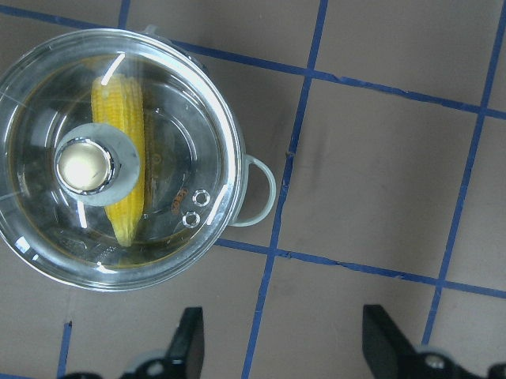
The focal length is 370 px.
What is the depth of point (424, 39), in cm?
46.7
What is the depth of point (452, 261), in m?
0.50
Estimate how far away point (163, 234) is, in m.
0.42
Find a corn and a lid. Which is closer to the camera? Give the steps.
Corn: pixel (116, 100), depth ≈ 36.9 cm
Lid: pixel (122, 153), depth ≈ 30.3 cm
Depths: 30.3 < 36.9
Closer: lid
